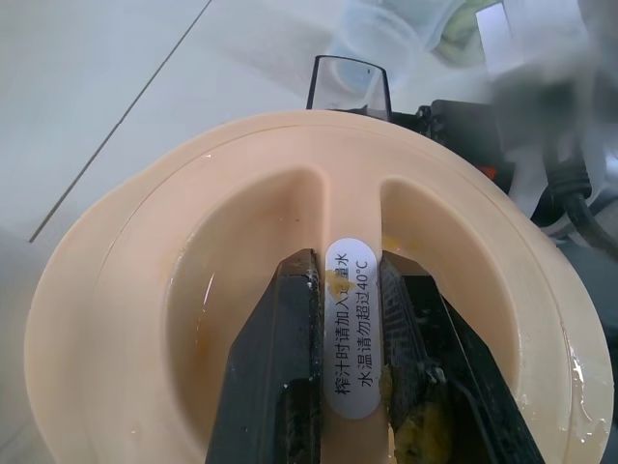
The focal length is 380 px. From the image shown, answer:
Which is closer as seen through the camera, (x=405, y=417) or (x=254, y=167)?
(x=405, y=417)

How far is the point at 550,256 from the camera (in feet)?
0.363

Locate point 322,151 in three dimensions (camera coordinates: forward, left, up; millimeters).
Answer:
(116, -4, 25)

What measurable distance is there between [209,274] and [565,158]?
0.116m

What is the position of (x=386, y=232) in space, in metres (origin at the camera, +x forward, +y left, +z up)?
(0.124, -0.026, 0.000)

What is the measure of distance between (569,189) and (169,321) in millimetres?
126

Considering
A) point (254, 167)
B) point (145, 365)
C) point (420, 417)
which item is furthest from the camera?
point (254, 167)

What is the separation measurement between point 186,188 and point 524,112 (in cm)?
11.2

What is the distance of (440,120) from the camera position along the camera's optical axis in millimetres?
167

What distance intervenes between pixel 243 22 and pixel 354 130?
12.61 inches

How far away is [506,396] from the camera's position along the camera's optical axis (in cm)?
5.9

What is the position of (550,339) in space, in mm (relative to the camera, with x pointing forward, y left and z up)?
(98, -64, -28)

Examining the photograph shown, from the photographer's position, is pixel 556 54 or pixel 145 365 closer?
pixel 145 365

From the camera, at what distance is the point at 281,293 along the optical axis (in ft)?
0.247

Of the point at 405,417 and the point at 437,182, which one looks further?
the point at 437,182

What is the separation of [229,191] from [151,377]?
5.1cm

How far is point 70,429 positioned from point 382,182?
9.7 cm

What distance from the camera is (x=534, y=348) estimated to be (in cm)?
9.7

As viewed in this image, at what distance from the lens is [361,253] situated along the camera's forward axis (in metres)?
0.096

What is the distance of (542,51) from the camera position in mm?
116

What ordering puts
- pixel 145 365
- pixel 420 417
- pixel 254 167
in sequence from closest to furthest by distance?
pixel 420 417
pixel 145 365
pixel 254 167

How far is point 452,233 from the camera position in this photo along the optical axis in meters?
0.114

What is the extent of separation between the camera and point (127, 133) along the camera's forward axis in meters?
0.301
